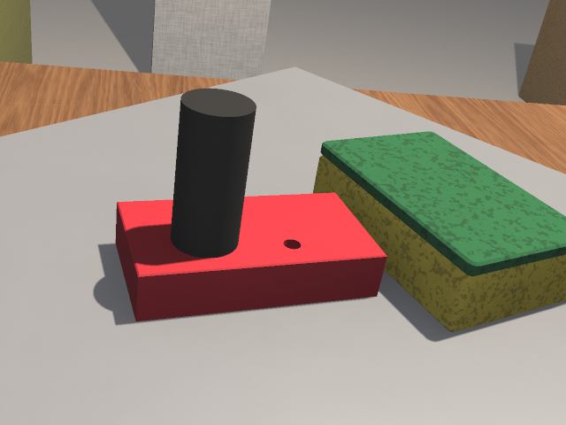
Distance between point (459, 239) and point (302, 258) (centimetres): 5.8
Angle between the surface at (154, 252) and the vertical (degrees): 90
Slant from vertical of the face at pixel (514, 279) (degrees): 0
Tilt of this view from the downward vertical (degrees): 61
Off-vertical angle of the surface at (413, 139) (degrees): 90
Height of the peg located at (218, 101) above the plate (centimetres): 5.3
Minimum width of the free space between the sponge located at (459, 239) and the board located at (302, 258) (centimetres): 0.4
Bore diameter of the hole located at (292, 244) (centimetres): 0.7
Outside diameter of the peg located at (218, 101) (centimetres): 2.5
